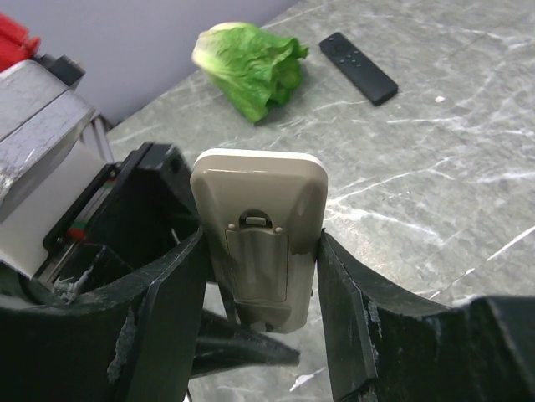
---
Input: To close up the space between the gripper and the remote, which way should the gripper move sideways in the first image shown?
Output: right
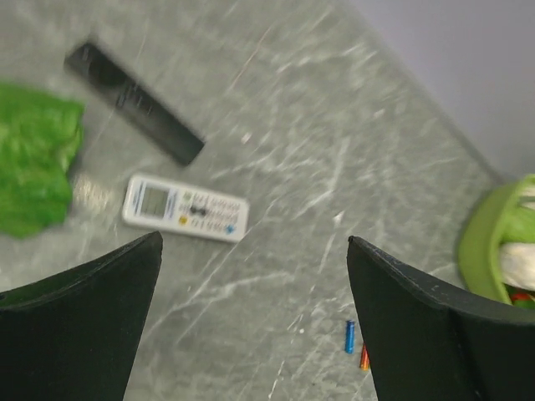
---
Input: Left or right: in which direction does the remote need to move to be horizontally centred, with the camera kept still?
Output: right
